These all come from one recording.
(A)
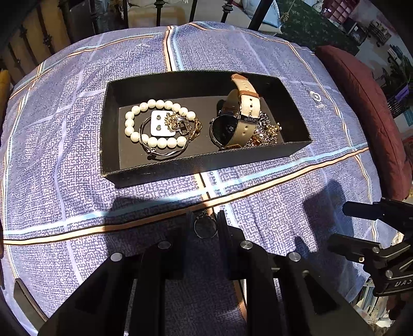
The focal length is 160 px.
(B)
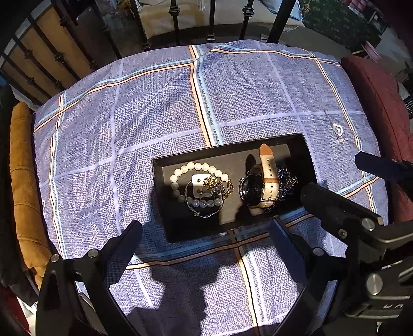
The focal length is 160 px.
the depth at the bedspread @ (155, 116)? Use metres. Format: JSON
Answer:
{"value_m": 0.218}
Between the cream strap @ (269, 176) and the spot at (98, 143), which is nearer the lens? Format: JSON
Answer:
{"value": "cream strap @ (269, 176)"}
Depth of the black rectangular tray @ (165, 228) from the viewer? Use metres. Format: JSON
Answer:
{"value_m": 0.164}
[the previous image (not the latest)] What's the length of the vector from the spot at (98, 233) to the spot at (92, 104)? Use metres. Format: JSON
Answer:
{"value_m": 0.149}
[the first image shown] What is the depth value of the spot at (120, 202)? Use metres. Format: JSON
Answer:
{"value_m": 0.126}
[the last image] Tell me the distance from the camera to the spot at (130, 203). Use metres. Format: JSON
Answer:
{"value_m": 0.196}
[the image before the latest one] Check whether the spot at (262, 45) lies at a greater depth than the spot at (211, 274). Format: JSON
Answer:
{"value": true}
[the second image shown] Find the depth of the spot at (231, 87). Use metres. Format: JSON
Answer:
{"value_m": 0.236}
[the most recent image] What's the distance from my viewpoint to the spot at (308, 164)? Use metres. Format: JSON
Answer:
{"value_m": 0.187}
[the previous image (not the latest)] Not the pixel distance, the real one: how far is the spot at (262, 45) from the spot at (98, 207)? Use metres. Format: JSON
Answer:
{"value_m": 0.405}
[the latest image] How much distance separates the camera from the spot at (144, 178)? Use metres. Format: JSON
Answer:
{"value_m": 0.206}
